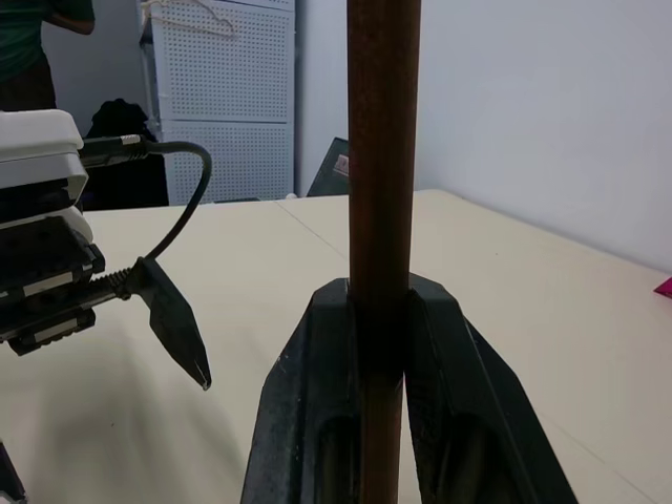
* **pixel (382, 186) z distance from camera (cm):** 7.5
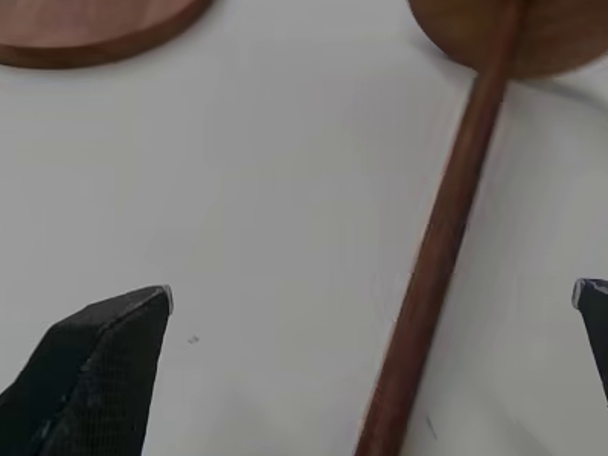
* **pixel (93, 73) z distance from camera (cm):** 23.9
